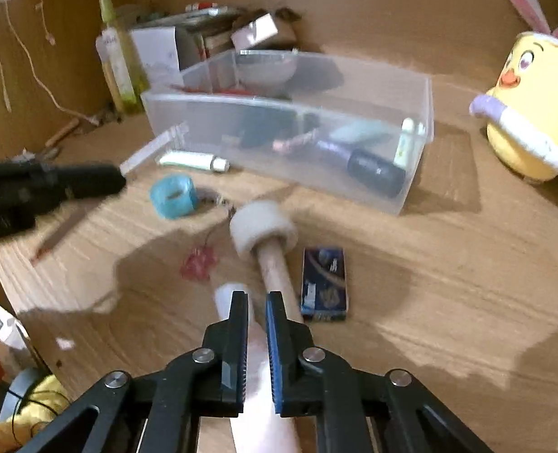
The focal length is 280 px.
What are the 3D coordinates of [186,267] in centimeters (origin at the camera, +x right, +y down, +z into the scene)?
(-6.4, 2.9, 18.5)

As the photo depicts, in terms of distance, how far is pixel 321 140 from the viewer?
7.55 inches

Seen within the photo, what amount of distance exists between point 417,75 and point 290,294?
26.3 centimetres

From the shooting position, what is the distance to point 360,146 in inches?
7.09

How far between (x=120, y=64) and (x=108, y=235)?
302 millimetres

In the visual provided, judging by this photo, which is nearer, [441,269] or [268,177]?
[441,269]

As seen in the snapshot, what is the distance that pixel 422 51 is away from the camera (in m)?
0.30

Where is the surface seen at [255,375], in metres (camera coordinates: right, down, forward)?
(-0.010, 0.068, 0.115)

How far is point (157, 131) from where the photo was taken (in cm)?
26.4

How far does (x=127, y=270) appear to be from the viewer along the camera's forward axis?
18.5 cm

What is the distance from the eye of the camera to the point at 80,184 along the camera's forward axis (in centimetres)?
12.7

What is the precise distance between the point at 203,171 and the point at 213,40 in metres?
0.23

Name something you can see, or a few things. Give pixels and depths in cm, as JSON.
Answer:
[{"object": "pale pink tube", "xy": [271, 439], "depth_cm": 9.2}]

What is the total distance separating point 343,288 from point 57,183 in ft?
0.57

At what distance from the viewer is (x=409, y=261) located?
178 millimetres

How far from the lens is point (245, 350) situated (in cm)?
7.9

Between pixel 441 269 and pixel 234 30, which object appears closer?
pixel 441 269
